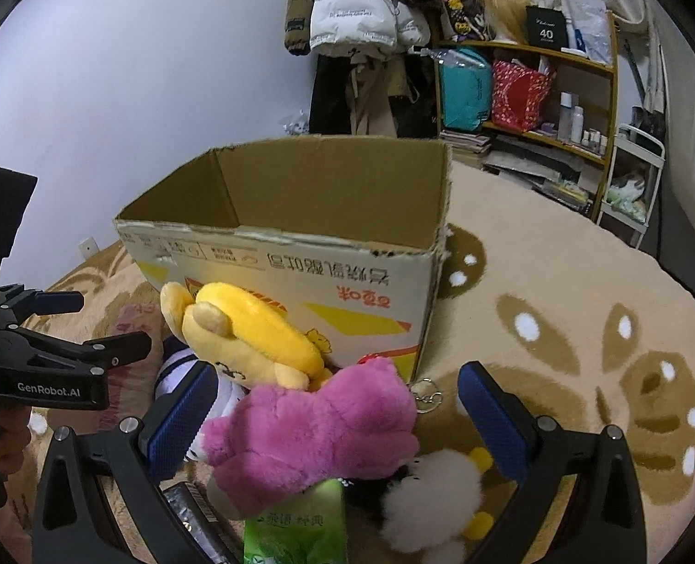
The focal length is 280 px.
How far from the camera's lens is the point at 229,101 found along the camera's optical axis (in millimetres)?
969

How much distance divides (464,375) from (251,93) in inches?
52.53

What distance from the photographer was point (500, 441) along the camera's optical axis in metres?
0.068

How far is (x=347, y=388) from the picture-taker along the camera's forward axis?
13.9 centimetres

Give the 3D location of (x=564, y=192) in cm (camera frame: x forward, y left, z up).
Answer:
(75.5, -77.4, 31.4)

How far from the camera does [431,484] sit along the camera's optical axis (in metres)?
0.103

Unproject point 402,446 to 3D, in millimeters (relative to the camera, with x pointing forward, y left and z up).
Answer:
(121, -28, -80)

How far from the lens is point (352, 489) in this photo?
118 mm

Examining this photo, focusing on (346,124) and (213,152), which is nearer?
(213,152)

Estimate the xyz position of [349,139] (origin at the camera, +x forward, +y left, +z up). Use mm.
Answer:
(218, -3, 120)

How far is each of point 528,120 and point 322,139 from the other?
91.8 cm

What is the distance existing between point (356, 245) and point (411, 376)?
0.348ft

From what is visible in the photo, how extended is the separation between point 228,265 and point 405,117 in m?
1.169

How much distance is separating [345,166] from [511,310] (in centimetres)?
19.1

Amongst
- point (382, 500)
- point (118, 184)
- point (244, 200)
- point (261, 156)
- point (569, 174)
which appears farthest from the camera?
point (118, 184)

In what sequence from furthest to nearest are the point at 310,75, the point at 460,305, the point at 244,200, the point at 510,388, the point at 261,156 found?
the point at 310,75 → the point at 244,200 → the point at 261,156 → the point at 460,305 → the point at 510,388

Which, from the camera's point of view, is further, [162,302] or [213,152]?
[213,152]

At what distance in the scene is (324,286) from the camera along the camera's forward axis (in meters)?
0.134

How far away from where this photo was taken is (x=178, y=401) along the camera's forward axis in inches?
2.84

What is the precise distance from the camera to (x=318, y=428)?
11.8cm

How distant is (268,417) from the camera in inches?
4.60

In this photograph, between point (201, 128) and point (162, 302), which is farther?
point (201, 128)

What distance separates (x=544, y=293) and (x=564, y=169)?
2.983 feet
